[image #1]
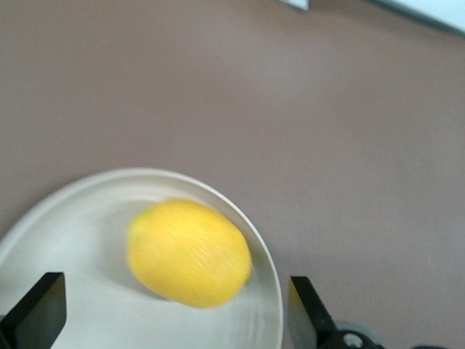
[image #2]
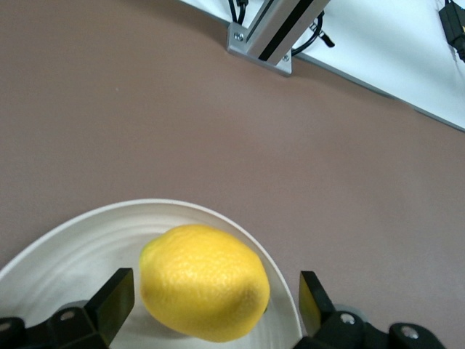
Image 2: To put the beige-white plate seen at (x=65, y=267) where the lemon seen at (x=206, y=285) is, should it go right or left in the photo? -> Right
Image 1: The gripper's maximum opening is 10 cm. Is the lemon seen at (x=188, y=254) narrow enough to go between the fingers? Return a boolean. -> True
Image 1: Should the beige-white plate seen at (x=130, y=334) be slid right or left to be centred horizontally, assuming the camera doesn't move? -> Right
